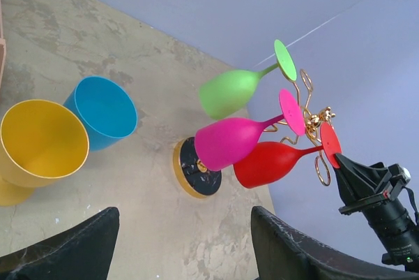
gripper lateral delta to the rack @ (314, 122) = right by 8.5 inches
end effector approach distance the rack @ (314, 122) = 11.8 inches
